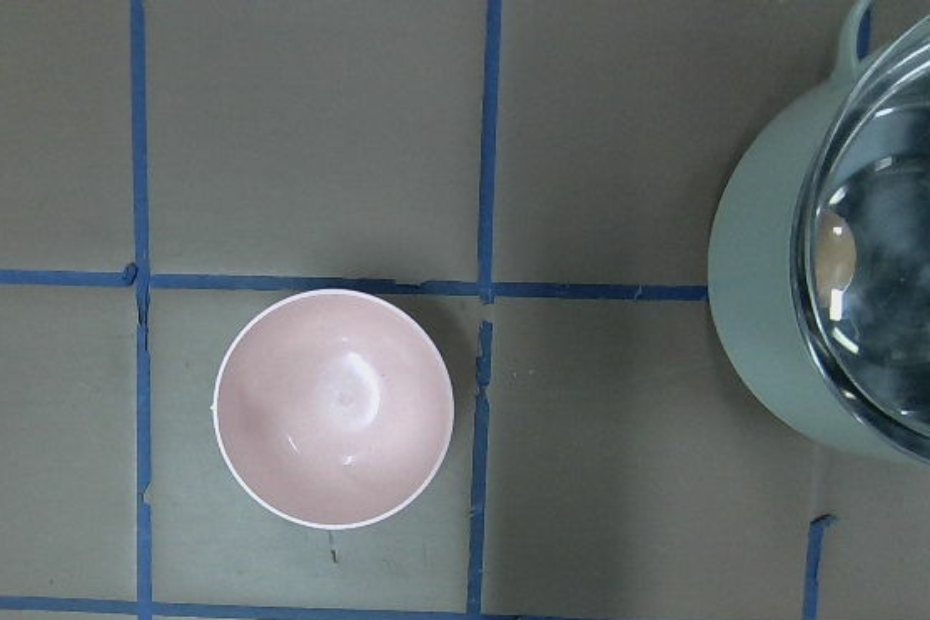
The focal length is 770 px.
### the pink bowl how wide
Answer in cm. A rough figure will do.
Around 15 cm across.

